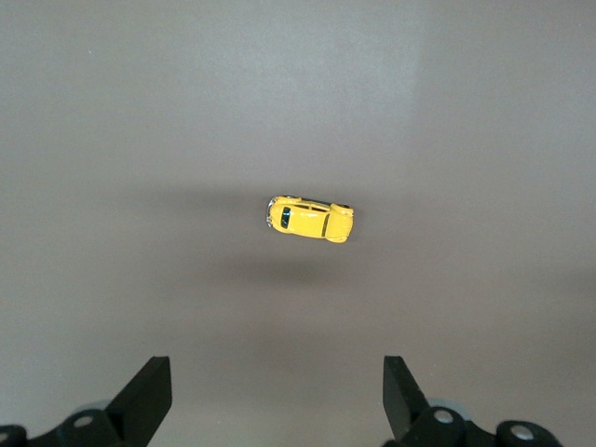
(1) Would the yellow beetle car seen at (309, 218) make it through a 0.07 m-wide passage?
A) No
B) Yes
Solution: B
(2) Figure out the length of the yellow beetle car seen at (309, 218).
A) 0.16 m
B) 0.11 m
C) 0.05 m
D) 0.07 m
Solution: B
